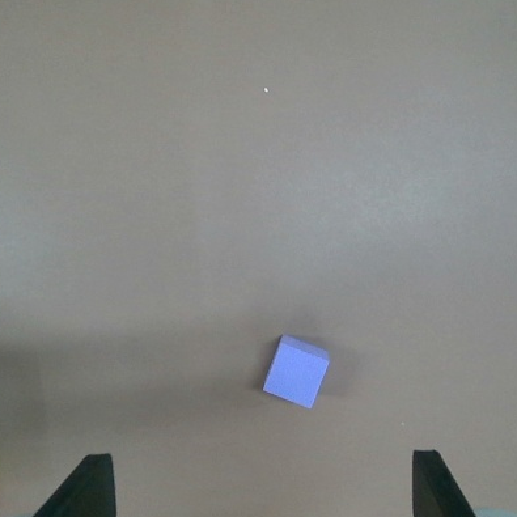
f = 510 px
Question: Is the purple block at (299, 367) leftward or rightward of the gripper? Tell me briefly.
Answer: The lateral correction needed for the purple block at (299, 367) is to the right.

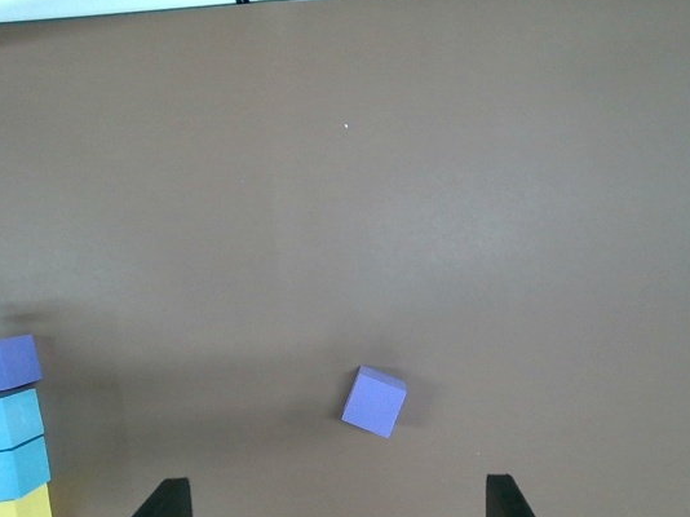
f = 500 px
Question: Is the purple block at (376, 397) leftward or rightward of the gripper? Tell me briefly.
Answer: The lateral correction needed for the purple block at (376, 397) is to the right.

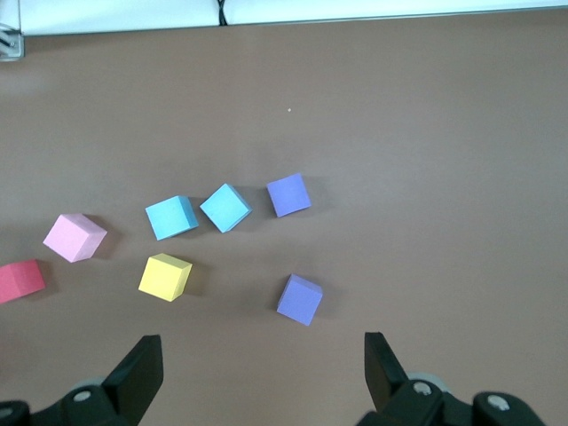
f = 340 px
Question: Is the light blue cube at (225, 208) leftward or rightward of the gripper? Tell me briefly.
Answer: The lateral correction needed for the light blue cube at (225, 208) is to the left.

